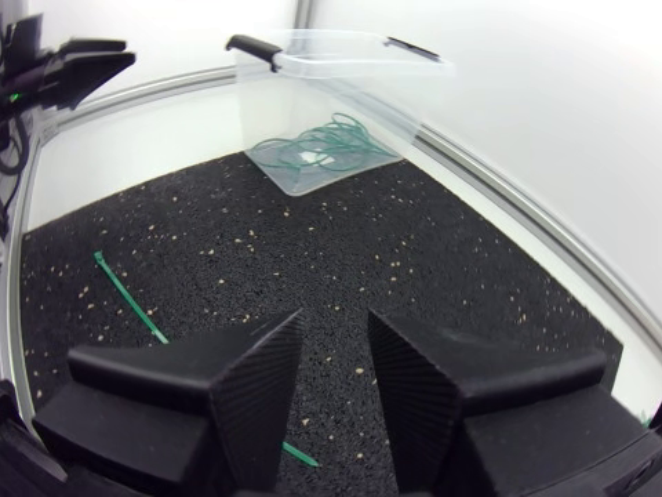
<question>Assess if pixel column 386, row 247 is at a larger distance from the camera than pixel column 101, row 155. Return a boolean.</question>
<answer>False</answer>
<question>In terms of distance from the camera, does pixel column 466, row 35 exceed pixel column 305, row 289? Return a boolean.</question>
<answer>True</answer>
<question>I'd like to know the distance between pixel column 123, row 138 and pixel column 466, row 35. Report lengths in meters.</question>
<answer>About 0.644 m</answer>
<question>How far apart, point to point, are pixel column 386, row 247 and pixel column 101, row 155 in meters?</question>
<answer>About 0.482 m</answer>
